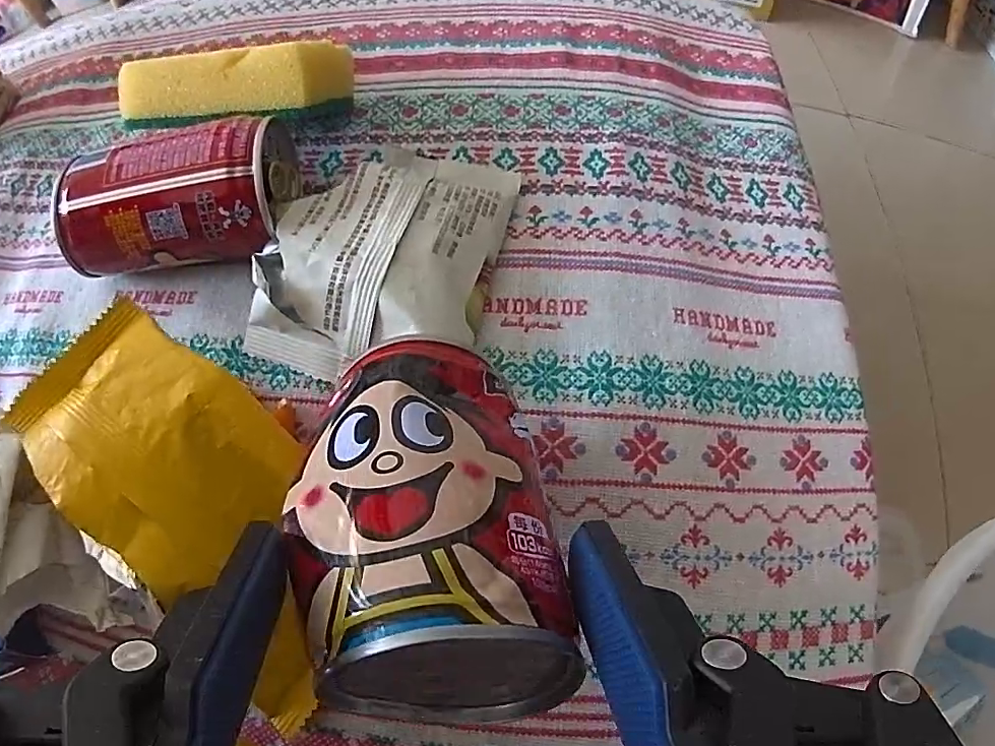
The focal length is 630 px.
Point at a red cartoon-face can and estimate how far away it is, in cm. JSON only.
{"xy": [428, 579], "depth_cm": 9.7}
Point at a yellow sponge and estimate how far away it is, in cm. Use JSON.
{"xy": [287, 79], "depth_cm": 20.3}
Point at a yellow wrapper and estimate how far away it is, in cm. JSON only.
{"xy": [151, 450], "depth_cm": 14.2}
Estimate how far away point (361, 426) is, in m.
0.126
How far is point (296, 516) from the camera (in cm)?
11.8
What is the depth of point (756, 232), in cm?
21.6
